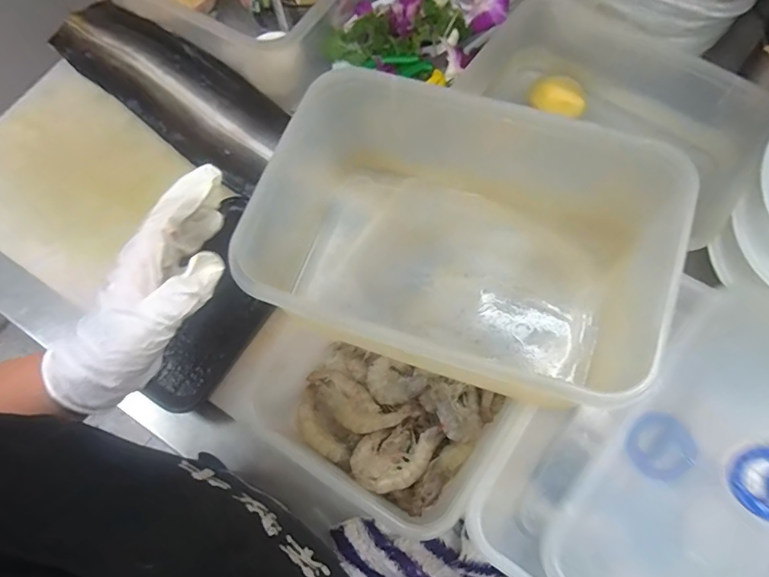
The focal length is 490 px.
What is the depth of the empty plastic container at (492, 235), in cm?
40.7
